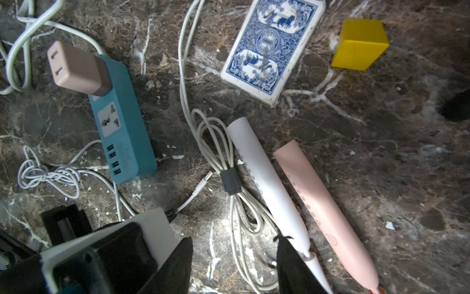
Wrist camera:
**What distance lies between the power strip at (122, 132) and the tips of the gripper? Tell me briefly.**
Close to 0.197 metres.

